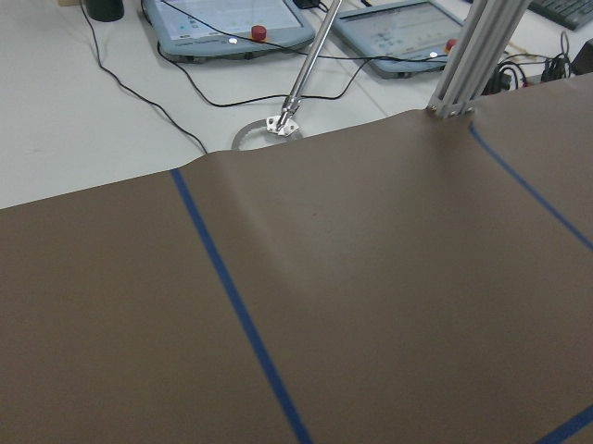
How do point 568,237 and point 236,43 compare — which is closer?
point 568,237

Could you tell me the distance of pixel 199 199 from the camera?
459 millimetres

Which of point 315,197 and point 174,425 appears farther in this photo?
point 315,197

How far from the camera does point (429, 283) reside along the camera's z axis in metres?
0.437

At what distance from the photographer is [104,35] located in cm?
79.1

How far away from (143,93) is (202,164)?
30.5cm

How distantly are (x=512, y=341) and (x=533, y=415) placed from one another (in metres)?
0.067

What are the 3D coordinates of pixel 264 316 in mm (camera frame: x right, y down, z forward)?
(-29, 83, 389)

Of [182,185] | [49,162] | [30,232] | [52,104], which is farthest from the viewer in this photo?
[52,104]

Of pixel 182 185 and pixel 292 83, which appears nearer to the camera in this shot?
pixel 182 185

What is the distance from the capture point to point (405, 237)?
18.52 inches

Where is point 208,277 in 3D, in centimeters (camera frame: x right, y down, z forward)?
(-8.4, 4.9, 40.5)

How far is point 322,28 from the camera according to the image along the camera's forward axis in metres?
0.824

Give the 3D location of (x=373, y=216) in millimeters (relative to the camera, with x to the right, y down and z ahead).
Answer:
(86, -9, 481)

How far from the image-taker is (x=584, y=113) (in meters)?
0.682

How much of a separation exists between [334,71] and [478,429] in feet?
2.197

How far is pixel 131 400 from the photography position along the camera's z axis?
13.02 inches

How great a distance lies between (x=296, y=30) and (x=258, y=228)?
560mm

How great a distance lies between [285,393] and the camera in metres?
0.350

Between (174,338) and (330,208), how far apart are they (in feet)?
0.703

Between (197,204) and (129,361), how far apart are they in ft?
0.564

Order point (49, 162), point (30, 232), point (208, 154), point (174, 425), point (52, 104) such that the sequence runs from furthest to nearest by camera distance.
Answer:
point (52, 104) > point (49, 162) > point (208, 154) > point (30, 232) > point (174, 425)

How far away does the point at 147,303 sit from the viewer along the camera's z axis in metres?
0.380
